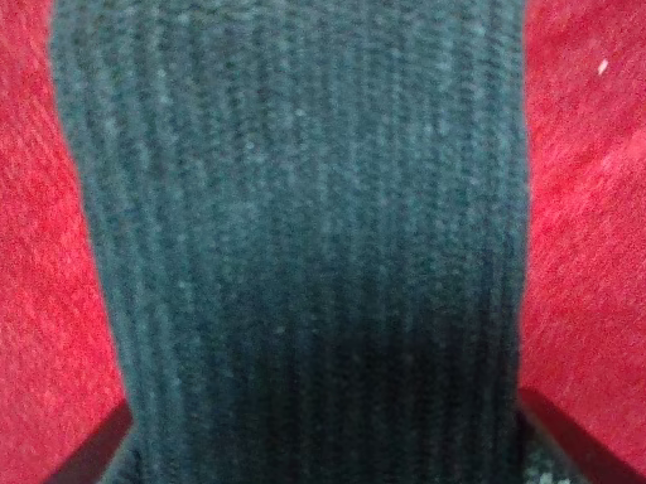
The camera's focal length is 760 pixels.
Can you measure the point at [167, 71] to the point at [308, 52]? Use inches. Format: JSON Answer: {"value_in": 0.6}
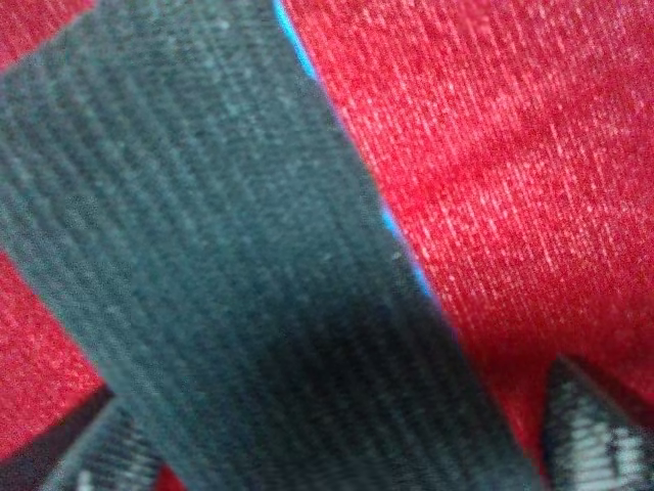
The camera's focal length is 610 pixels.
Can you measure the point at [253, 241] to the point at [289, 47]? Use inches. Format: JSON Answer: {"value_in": 1.1}
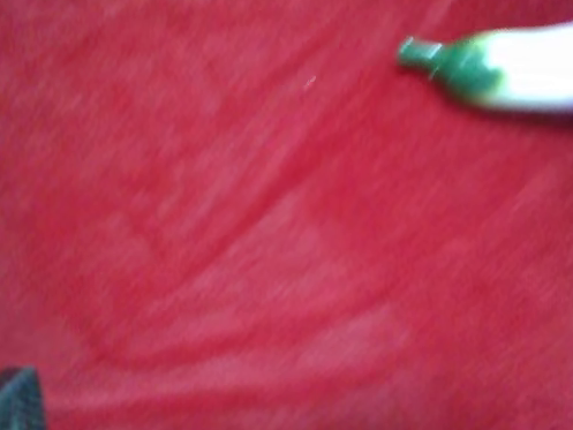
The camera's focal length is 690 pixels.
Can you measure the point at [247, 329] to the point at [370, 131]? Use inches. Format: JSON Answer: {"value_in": 4.3}
